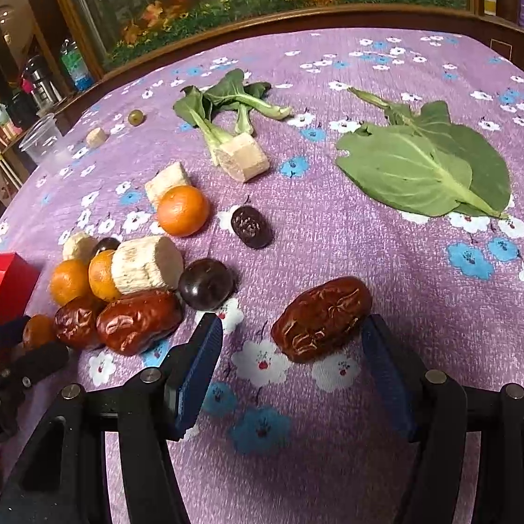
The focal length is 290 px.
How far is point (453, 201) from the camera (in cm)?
15.3
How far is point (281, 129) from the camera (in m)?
0.231
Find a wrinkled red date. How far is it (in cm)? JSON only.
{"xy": [322, 317], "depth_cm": 11.0}
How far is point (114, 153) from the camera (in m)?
0.299
